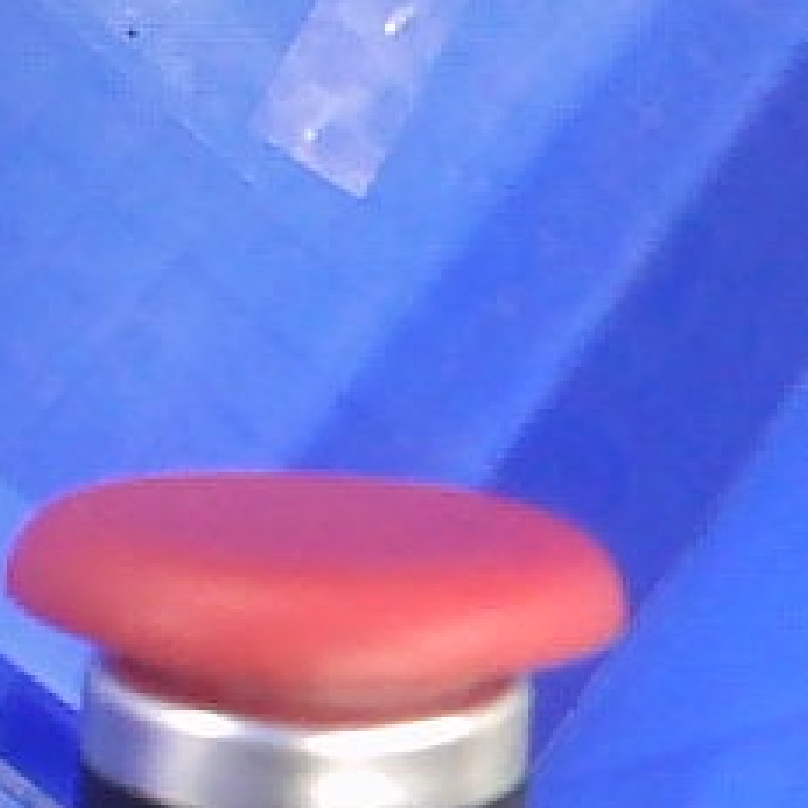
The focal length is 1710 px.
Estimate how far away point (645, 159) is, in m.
0.415
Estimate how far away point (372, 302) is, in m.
0.387
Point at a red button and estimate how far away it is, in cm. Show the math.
Position in the image: (309, 596)
Edges: (15, 596), (620, 596)
Size in the image = 620 - 15 = 605 px
Actual size ~ 3.7 cm
Depth = focal length * actual size / size in the image = 1710 * 3.7 / 605 = 10.5 cm
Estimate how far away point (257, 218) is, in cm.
38.3
